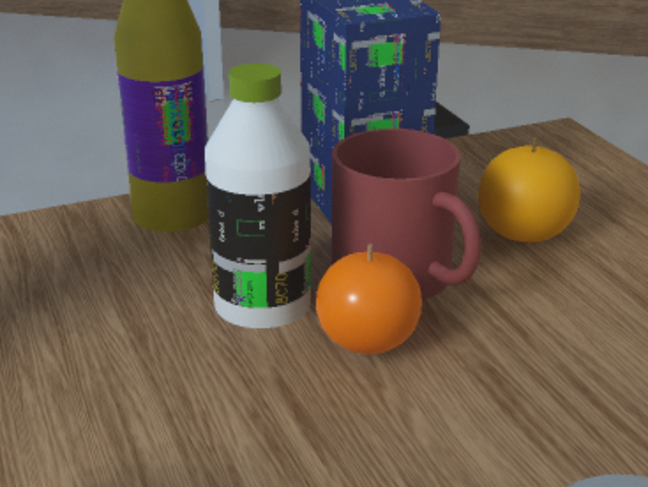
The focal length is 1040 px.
How far into the scene is the bottle located at (159,74), counting from the camera in inches? Roughly is fine. 28 inches
So how far away from us is the mug located at (403,205) in this picture in inches? Roughly is fine. 25 inches
What's the depth of the surface at (67,426) in this frame in inches? Roughly is fine. 22 inches
Find the distance between the surface at (364,254) and the camera. [inches] Roughly is fine. 24 inches
Please determine whether the surface at (177,172) is closer to the camera than the surface at (389,196). no
how far away is the surface at (410,219) from the camera in this shot
[inches] Roughly is fine. 26 inches
Give me the depth of the surface at (184,344). [inches] Roughly is fine. 25 inches
Could you estimate how far the surface at (394,323) is from the camera in inches? Roughly is fine. 24 inches
